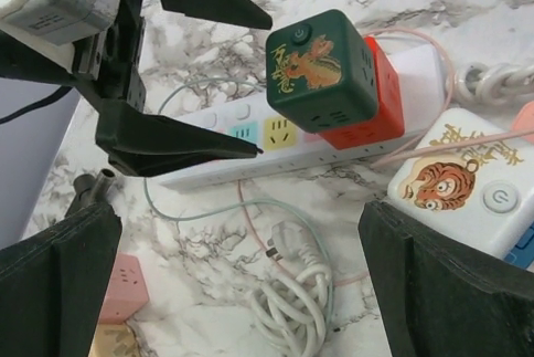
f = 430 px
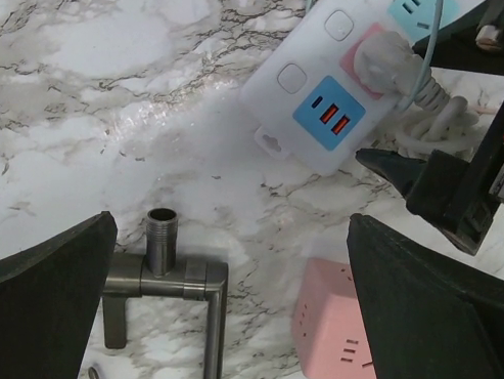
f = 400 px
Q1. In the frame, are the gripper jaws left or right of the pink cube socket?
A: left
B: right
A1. A: left

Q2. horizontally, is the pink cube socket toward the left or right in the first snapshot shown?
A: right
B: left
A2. B: left

